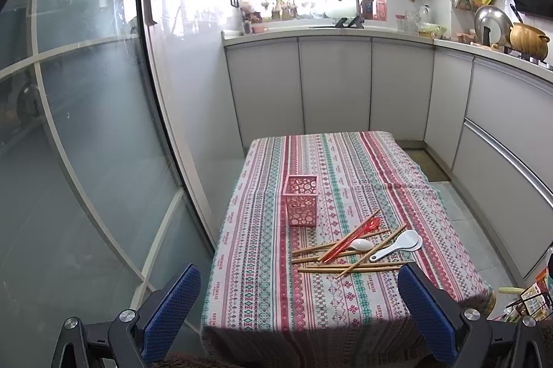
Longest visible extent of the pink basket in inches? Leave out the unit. 4.8
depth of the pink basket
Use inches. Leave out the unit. 20.3
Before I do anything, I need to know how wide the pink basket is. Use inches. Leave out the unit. 2.7
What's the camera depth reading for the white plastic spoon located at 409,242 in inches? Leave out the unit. 19.8
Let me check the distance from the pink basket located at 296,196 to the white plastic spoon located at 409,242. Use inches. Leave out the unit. 11.1
